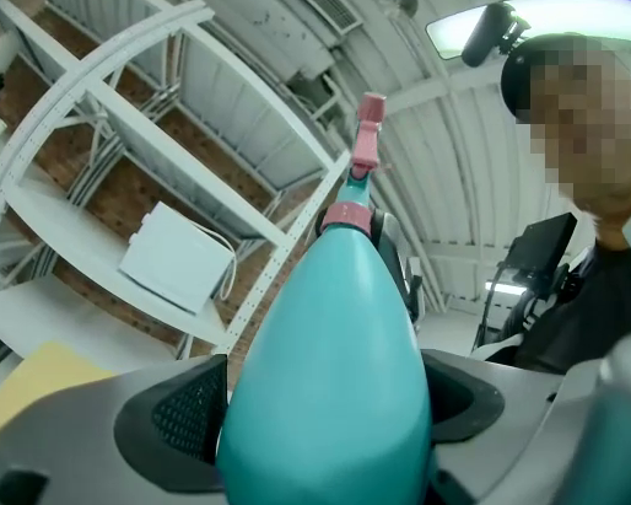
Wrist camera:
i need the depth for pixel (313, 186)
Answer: 1.61 m
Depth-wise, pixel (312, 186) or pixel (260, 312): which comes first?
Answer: pixel (260, 312)
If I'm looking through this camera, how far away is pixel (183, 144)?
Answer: 0.96 m
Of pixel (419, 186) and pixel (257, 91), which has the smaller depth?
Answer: pixel (257, 91)
